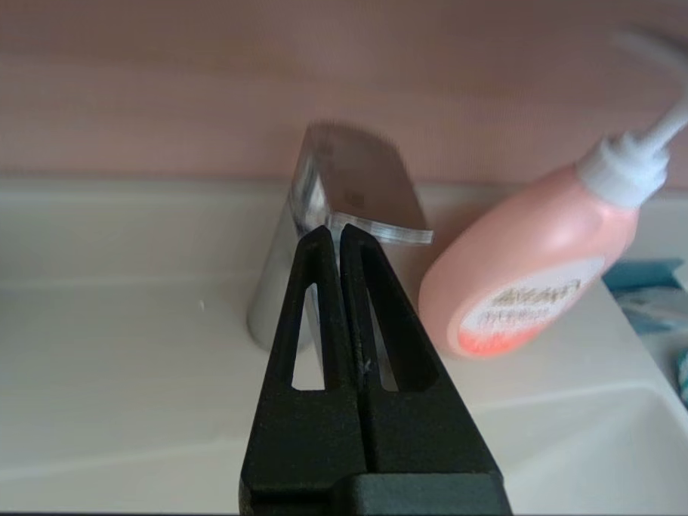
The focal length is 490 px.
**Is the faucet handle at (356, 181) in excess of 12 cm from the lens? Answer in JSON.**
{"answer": true}

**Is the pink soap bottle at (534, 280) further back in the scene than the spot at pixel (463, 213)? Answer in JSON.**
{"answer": false}

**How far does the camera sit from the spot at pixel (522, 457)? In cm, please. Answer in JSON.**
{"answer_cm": 40.6}

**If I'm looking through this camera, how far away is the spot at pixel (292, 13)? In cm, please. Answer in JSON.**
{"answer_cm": 23.0}

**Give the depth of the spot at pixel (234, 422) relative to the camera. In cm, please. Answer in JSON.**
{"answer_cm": 29.0}

